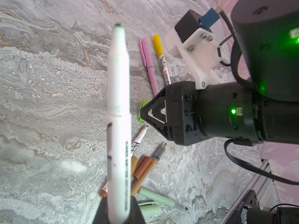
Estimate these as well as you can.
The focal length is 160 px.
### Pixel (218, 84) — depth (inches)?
I'd say 7.5 inches.

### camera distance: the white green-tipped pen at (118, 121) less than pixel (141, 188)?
Yep

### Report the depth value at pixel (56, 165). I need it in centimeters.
It's about 17.5 centimeters away.

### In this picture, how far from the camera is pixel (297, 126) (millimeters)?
It's 140 millimeters away.

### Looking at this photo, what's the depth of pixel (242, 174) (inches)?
Roughly 20.8 inches.

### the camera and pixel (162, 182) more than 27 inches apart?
Nope

